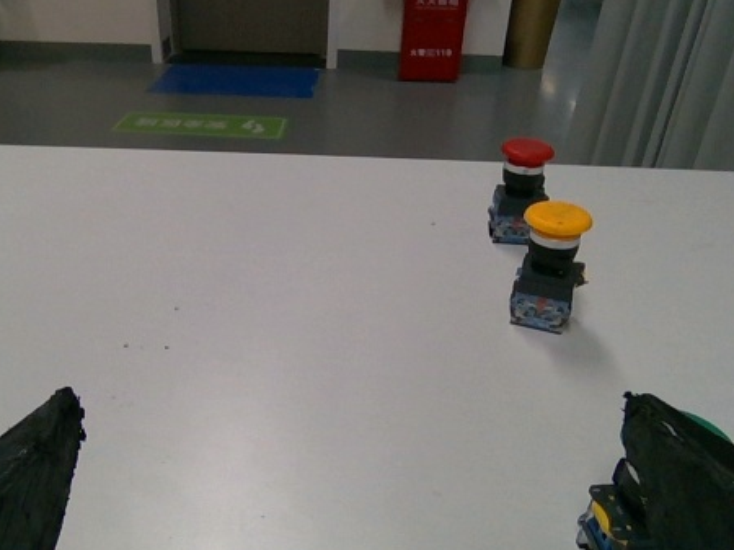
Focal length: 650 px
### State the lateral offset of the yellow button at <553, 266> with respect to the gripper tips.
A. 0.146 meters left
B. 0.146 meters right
B.

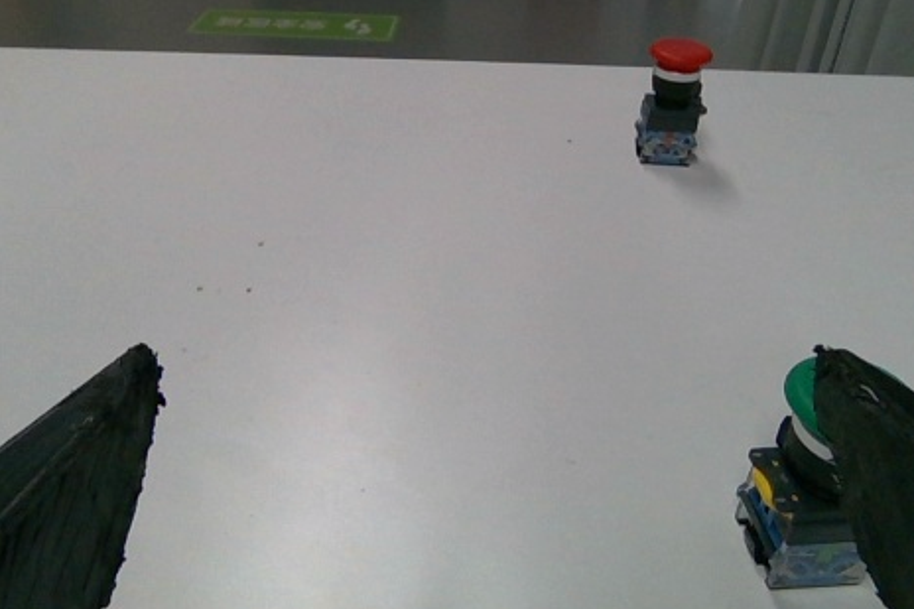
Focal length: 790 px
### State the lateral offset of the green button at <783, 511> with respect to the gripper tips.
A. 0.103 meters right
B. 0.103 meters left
A.

